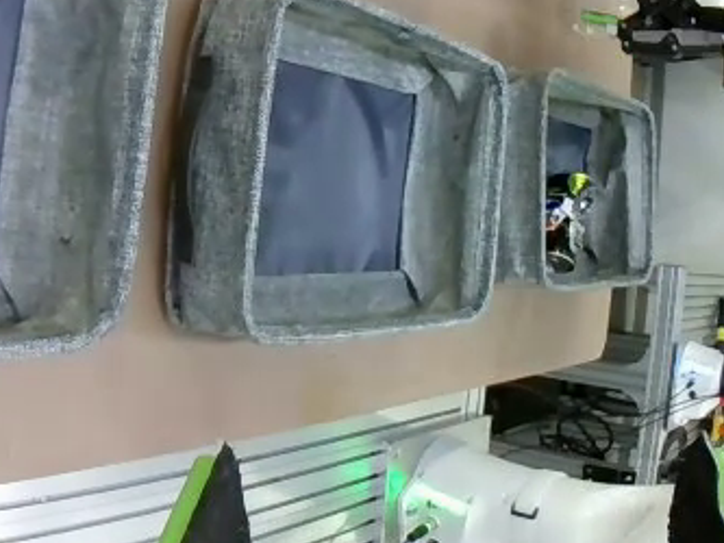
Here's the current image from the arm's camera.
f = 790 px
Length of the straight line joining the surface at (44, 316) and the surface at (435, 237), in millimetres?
373 millimeters
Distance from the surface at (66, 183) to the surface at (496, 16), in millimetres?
512 millimeters
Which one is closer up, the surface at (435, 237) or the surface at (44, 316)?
the surface at (44, 316)
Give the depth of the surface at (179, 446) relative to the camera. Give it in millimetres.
525 millimeters
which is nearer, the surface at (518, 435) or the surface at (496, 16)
the surface at (496, 16)
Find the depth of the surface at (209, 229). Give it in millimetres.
470 millimeters
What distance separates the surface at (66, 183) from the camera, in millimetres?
417 millimeters
